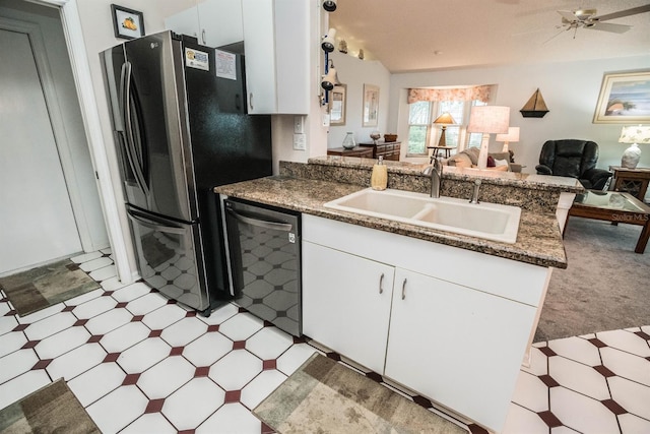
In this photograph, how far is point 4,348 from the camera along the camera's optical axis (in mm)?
1737

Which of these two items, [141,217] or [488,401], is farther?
[141,217]

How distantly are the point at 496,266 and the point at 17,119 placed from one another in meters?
3.38

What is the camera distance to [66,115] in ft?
8.43

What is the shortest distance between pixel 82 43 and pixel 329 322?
228cm

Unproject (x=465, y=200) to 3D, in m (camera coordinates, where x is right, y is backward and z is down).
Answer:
(0.74, -1.59, -0.09)

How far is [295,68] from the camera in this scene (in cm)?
179

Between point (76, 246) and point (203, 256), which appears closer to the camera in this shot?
point (203, 256)

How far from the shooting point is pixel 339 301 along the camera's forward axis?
1.53 m

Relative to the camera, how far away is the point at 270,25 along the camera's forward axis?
166 centimetres

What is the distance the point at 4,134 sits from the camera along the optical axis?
2.32 m

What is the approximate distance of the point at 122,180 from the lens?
2170 millimetres

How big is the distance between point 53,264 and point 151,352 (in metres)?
1.74

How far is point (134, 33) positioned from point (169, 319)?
78.5 inches

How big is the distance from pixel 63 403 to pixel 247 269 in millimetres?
1017

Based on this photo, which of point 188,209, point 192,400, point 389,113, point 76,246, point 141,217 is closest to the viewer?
point 192,400

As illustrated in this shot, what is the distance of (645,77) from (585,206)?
3.50 metres

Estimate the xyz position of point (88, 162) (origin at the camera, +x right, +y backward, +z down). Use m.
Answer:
(-2.15, -2.77, -0.50)

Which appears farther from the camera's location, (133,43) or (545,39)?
(545,39)

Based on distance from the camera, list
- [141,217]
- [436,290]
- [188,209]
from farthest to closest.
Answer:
[141,217], [188,209], [436,290]

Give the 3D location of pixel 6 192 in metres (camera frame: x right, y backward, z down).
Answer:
(-2.52, -2.40, -0.19)

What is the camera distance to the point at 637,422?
1349mm

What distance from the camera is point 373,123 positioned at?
656cm
